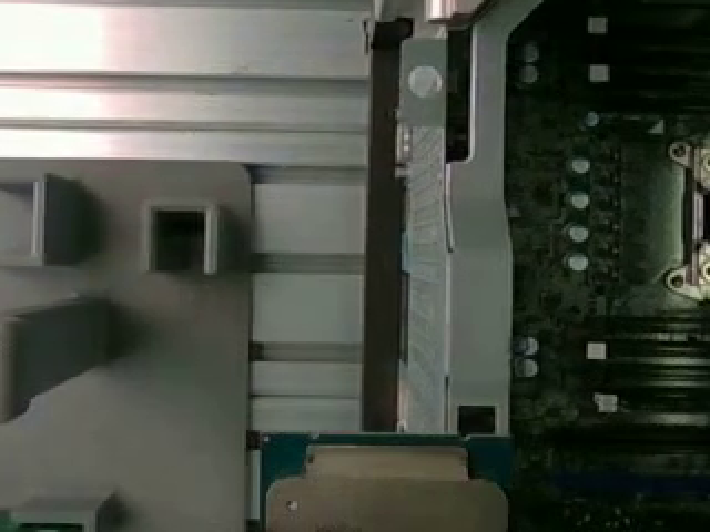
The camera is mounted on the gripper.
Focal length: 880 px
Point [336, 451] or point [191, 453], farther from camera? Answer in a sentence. The farther one is point [191, 453].
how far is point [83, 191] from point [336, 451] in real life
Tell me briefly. Looks like 267 mm.
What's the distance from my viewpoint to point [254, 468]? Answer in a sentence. I'd estimate 394 mm.
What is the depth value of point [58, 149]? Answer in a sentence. It's roughly 393 mm from the lens.
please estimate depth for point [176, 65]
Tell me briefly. Close to 394 mm.
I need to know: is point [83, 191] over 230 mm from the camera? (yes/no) yes
